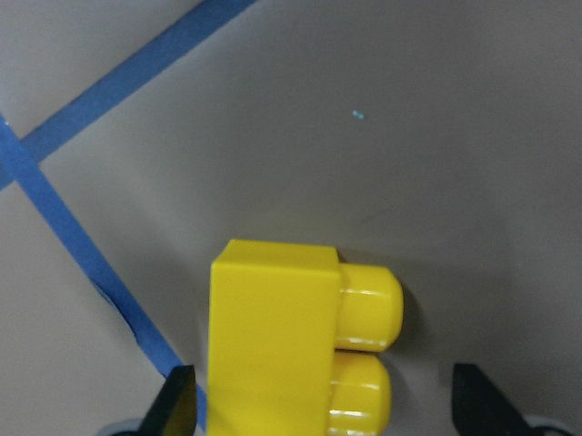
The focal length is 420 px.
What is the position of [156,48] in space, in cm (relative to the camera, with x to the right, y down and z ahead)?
(-4.6, -5.8, 14.3)

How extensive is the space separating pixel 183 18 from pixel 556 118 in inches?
5.04

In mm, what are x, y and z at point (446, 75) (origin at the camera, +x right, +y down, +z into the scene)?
(50, -48, 139)

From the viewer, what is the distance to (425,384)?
159 millimetres

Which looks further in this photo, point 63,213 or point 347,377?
point 63,213

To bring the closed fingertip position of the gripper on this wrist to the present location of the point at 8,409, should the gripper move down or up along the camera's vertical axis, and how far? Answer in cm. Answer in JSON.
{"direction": "down", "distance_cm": 2.1}

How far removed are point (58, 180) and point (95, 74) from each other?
0.041 metres

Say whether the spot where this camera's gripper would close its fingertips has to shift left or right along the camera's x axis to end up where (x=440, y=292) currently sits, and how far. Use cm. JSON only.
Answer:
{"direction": "right", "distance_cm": 4.1}

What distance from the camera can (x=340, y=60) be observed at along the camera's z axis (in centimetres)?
14.0

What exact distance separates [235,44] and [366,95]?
0.047m

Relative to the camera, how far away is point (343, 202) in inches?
5.85

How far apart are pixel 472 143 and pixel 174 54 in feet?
0.345

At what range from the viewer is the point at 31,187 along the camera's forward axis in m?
0.155

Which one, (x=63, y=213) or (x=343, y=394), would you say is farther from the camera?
(x=63, y=213)

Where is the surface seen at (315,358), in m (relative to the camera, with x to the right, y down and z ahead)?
(0.007, 0.042, 0.127)

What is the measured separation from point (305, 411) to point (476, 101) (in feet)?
0.375

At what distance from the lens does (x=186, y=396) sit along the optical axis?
13.3cm

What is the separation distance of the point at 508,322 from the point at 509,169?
2.19 inches

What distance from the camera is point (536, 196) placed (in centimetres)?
14.4

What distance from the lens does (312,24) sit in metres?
0.138

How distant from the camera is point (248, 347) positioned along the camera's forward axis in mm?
127

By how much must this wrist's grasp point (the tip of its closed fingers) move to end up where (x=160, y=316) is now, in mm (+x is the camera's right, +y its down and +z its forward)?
(-63, -21, 1)

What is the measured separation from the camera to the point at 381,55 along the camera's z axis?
0.139m

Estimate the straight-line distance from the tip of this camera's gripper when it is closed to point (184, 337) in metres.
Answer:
0.056
